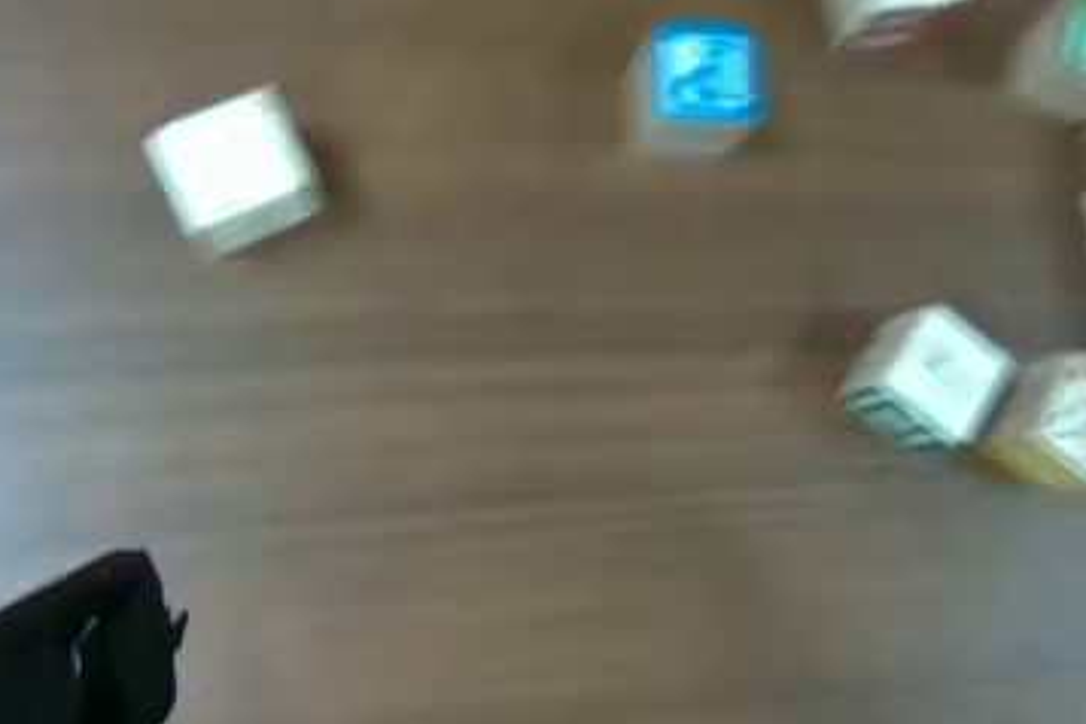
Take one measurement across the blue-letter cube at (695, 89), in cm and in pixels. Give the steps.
Physical size ≈ 4.3 cm
Edges: (695, 19), (695, 156)
Size in the image = 156 - 19 = 137 px
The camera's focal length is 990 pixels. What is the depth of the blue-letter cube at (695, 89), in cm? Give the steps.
Depth = focal length * physical size / size in the image = 990 * 4.3 / 137 = 31.1 cm
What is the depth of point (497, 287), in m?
0.288
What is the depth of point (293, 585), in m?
0.258
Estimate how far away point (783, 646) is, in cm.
28.0
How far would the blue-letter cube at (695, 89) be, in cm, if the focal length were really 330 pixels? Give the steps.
Depth = focal length * physical size / size in the image = 330 * 4.3 / 137 = 10.4 cm
